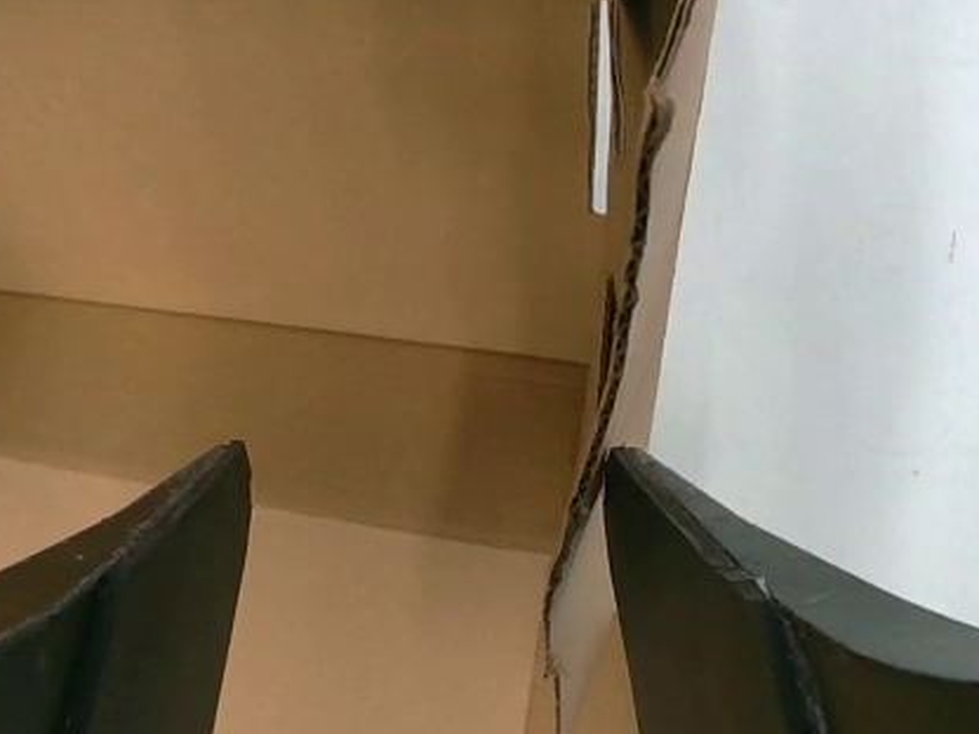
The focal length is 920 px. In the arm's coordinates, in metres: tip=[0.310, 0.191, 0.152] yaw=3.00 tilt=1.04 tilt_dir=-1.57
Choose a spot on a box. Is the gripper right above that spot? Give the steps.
Box: at (156, 128)
Where the gripper would land: (538, 477)
Error right in the picture ≈ -0.080 m
Error up in the picture ≈ 0.085 m
Picture right, in the arm's axes = (cos(yaw), sin(yaw)) = (cos(3.00), sin(3.00)) = (-0.990, 0.141)
Picture up, in the arm's axes = (-sin(yaw), cos(yaw)) = (-0.141, -0.990)
Move = error right × picture right + error up × picture up = -0.080 × (-0.990, 0.141) + 0.085 × (-0.141, -0.990) = (0.067, -0.095) m
New position = tip + move = (0.310, 0.191) + (0.067, -0.095) = (0.377, 0.096) m
Distance to move = √(0.067² + (-0.095)²) = 0.116 m
Lined up (within 0.02 m)? 0.116 ≥ 0.02, so no
